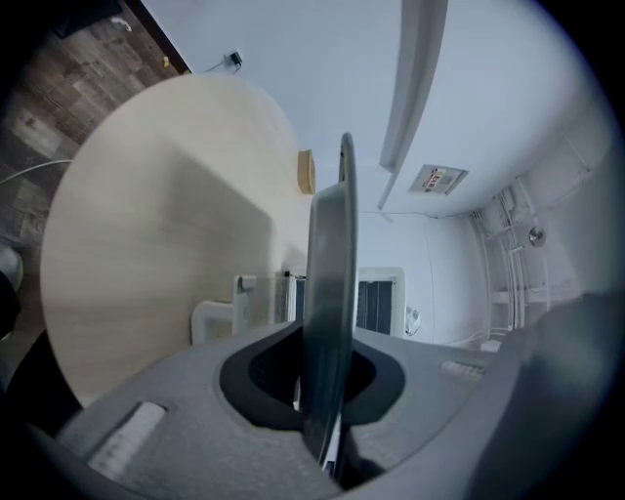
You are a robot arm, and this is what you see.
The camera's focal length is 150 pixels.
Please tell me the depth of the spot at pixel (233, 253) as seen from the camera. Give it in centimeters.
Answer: 17.9 cm
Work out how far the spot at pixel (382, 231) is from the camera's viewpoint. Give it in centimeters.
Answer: 181.5 cm
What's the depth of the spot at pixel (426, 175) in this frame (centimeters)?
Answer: 112.8 cm
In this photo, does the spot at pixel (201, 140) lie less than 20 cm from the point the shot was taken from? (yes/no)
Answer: Yes
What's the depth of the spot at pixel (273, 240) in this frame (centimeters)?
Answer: 30.2 cm
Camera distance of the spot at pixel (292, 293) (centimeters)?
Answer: 31.0 cm
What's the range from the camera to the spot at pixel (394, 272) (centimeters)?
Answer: 28.0 cm
